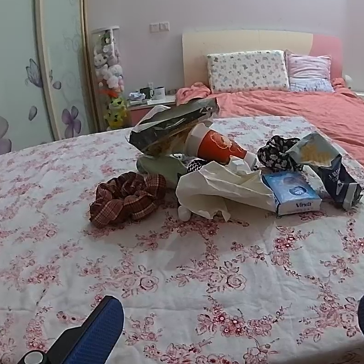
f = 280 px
Measured from the camera, the shiny olive-gold foil bag located at (168, 130) is 13 inches away.
The estimated depth of the crumpled cream-white paper bag located at (217, 191) from the camera is 11 inches.
The dark red plaid scrunchie located at (124, 204) appears at a camera distance of 13 inches.
Point (318, 4) lies at roughly 85 inches from the camera.
